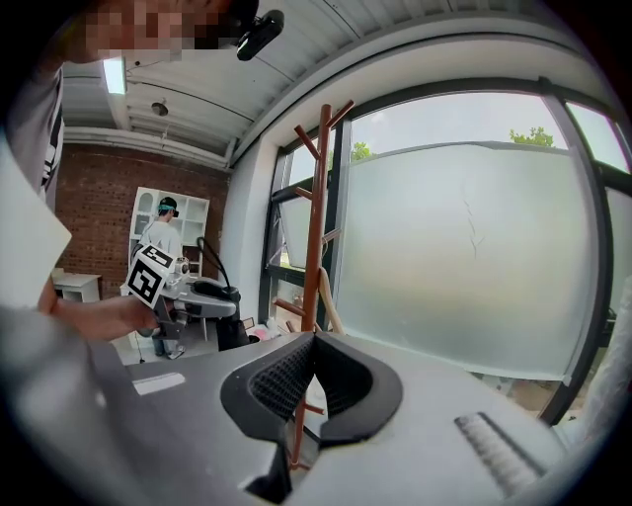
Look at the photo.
1. the depth at the spot at x=245, y=295 in feet?
5.1 feet
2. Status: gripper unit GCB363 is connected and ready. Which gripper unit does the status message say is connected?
The connected gripper unit is GCB363.
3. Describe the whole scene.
A gripper with dark textured jaws points toward a reddish-brown wooden coat rack beside large frosted windows. On the left, a person close to the camera is partly in view near a cube with black and white markers. Further back, another person stands near a desk and white shelves in front of a brick wall.
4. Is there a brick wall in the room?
Yes, there is a reddish-brown brick wall at the back of the room.
5. what is distance of the spot at x=437, y=279 to the camera
Use feet.
2.2 feet
6. Is it the case that the point at x=316, y=216 lies farther from the camera than the spot at x=250, y=144?
nope
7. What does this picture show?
It shows a wide-angle view past a gripper's jaws of a room with a wooden coat rack, large windows and two people on the left.
